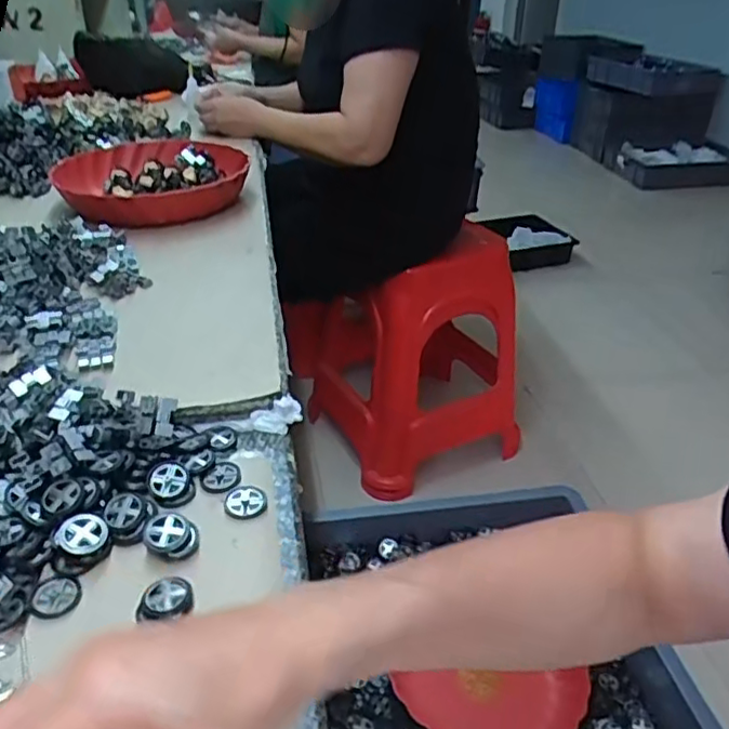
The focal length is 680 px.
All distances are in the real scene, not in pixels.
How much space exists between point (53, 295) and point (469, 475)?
104.1cm

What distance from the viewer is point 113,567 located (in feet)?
1.329

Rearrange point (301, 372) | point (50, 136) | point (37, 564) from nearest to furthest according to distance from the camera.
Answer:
1. point (37, 564)
2. point (50, 136)
3. point (301, 372)

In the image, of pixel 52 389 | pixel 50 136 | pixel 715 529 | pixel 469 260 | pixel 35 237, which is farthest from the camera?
pixel 469 260

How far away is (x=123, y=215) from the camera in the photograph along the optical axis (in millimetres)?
793

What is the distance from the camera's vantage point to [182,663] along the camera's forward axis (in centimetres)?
24.0

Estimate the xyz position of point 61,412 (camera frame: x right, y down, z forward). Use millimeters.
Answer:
(-205, 33, 460)

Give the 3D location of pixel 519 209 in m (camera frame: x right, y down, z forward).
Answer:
(0.559, -0.559, 2.450)

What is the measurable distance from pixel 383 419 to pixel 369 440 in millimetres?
54

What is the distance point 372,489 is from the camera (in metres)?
1.423

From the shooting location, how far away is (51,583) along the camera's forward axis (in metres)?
0.392

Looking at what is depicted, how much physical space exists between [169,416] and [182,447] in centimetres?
2.4

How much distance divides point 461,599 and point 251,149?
0.945 meters

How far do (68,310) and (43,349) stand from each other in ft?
0.213

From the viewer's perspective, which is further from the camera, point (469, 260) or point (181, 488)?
point (469, 260)

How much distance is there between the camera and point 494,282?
1.373 metres

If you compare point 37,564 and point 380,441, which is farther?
point 380,441

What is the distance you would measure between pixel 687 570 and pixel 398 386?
3.459 ft

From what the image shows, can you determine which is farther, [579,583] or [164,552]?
[164,552]

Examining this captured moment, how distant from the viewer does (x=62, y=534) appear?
0.402 metres

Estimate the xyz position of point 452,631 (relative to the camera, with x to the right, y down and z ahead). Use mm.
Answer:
(39, 118, 301)

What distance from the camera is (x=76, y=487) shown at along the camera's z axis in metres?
0.425

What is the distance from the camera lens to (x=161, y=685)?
9.13 inches
